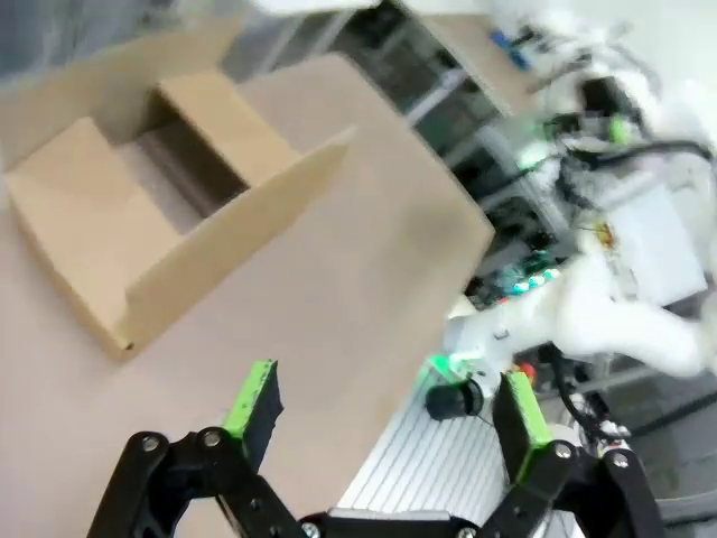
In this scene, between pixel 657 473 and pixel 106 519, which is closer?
pixel 106 519

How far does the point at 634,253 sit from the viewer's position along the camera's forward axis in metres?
1.620

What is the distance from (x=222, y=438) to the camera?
95 millimetres

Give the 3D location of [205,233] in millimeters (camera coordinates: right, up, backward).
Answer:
(-128, 35, -321)

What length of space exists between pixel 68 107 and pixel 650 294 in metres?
2.145

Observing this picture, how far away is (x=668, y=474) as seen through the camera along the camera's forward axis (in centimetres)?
197.9

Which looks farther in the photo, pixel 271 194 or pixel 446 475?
pixel 446 475

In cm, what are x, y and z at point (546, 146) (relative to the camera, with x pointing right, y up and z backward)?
(82.8, 57.0, -160.4)

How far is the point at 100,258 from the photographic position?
1.166 ft

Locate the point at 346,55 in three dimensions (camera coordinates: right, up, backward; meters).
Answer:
(-0.081, 1.463, -2.434)

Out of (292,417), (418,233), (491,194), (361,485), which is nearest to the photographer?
(292,417)

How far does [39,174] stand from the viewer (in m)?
0.331

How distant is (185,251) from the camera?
30.9 cm

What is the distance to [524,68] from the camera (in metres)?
1.814

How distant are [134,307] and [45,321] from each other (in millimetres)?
213

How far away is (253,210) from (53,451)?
365 millimetres

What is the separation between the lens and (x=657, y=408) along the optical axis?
254.7cm

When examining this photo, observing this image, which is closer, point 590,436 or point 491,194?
point 590,436

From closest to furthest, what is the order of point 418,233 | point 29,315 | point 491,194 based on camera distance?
point 29,315, point 418,233, point 491,194

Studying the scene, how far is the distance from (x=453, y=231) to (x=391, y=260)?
0.708 ft

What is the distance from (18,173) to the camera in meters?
0.317

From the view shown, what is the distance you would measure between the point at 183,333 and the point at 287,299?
16.6 centimetres

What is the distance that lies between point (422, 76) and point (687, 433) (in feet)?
10.914
